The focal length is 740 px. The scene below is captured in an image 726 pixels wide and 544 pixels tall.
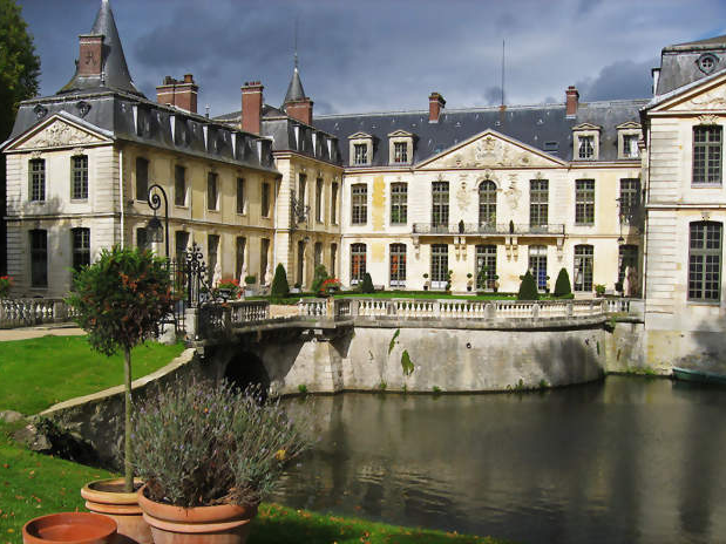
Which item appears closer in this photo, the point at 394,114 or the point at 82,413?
the point at 82,413

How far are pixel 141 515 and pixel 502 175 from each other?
28.3m

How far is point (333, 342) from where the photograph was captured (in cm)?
2030

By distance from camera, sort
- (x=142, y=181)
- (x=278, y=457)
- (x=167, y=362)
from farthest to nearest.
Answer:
(x=142, y=181) > (x=167, y=362) > (x=278, y=457)

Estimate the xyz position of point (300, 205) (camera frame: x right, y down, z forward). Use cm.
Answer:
(-261, -279, 3100)

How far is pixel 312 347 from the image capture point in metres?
20.1

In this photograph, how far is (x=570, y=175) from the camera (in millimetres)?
31562

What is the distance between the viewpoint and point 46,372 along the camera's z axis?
11724 millimetres

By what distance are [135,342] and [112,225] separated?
1525 centimetres

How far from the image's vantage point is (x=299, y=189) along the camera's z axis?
31.1 metres

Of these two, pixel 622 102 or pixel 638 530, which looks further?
pixel 622 102

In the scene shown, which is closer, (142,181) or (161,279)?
(161,279)

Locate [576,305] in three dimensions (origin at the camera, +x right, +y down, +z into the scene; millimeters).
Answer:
(6278, 983, 21627)

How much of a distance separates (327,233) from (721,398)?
18556 millimetres

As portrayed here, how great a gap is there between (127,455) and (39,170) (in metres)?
19.7

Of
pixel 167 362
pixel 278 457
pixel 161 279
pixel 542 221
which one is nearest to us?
pixel 278 457

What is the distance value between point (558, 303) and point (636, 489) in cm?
901

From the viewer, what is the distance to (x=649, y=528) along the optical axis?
10.8 meters

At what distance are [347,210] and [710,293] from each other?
693 inches

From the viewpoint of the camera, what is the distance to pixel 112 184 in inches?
852

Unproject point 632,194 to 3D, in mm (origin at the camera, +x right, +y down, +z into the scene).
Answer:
(11354, -3283, 30935)

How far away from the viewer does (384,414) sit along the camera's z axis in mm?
17950

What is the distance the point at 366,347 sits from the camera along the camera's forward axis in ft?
67.6
